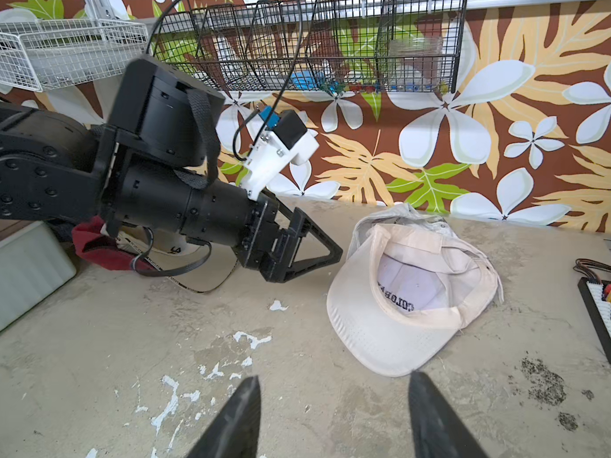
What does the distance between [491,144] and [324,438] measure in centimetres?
56.8

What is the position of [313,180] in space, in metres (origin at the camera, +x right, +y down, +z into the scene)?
(0.025, -0.121, 0.799)

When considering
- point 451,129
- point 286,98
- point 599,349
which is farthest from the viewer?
point 286,98

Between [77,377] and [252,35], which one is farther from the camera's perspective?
[252,35]

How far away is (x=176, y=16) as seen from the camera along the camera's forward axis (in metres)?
0.675

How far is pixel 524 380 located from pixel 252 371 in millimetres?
359

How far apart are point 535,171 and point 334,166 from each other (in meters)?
0.436

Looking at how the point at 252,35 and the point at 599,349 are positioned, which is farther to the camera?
the point at 252,35

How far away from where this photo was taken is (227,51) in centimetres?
70.0

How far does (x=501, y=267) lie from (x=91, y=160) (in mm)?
588

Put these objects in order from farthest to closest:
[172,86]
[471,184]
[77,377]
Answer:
[471,184]
[77,377]
[172,86]

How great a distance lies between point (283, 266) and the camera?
0.920 ft

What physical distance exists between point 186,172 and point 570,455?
18.34 inches

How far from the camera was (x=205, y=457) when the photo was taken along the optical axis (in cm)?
6.6

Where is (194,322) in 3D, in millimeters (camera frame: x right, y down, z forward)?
(-180, 143, 513)

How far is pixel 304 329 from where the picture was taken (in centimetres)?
47.0

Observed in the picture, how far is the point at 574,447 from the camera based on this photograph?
297 millimetres

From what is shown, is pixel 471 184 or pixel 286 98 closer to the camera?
pixel 471 184

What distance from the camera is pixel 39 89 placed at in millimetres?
561

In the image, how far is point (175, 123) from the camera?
0.234 metres

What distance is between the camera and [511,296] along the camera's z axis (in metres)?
0.455

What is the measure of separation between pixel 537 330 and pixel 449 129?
1.245 ft

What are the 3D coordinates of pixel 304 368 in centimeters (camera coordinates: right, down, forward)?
(0.0, 18.1, 42.0)
